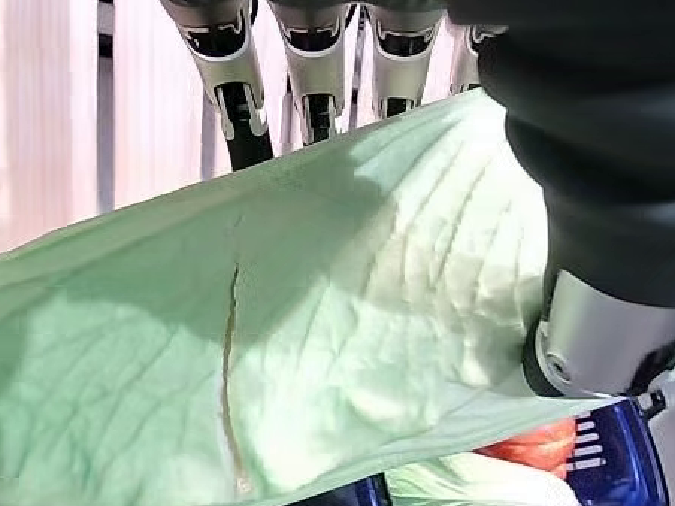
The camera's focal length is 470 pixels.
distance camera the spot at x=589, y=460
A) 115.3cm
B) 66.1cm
B

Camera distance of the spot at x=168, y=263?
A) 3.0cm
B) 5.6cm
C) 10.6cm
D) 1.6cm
C

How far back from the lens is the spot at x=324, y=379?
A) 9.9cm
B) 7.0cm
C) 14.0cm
A

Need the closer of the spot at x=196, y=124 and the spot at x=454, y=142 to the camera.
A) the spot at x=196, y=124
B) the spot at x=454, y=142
B

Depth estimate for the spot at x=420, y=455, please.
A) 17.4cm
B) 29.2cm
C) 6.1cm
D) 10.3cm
D

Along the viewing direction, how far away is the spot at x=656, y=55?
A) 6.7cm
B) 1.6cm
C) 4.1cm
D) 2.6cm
C

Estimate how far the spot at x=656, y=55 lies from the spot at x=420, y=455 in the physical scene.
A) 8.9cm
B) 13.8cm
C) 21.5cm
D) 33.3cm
A

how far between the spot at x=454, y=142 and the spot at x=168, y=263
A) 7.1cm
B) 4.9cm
A

